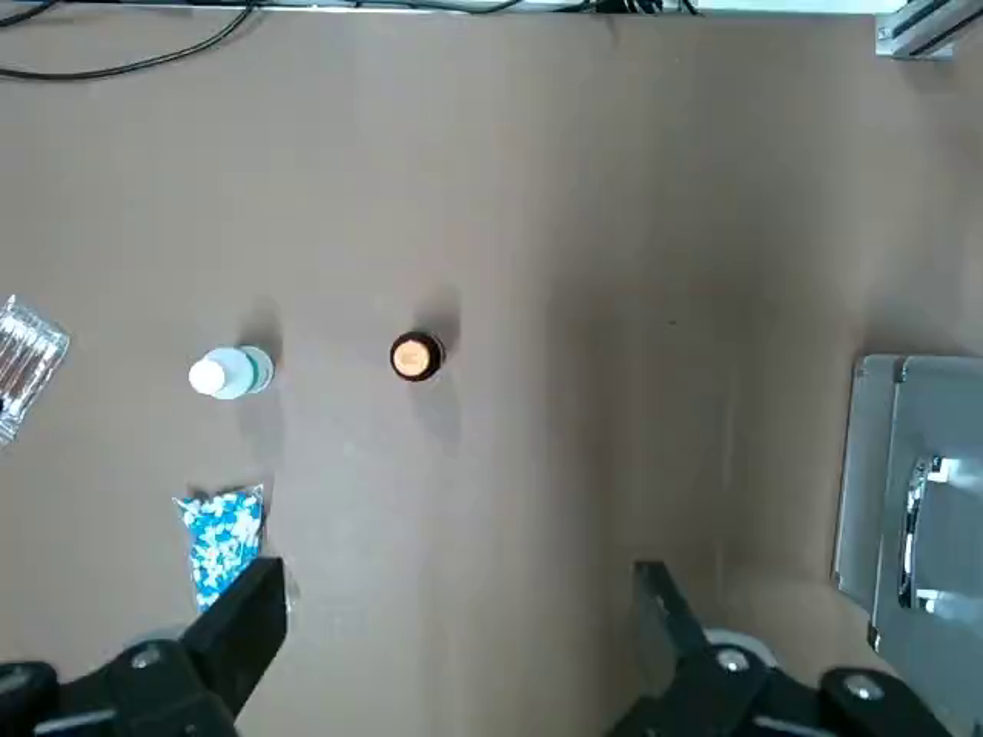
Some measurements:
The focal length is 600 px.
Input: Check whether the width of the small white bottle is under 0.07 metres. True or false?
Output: true
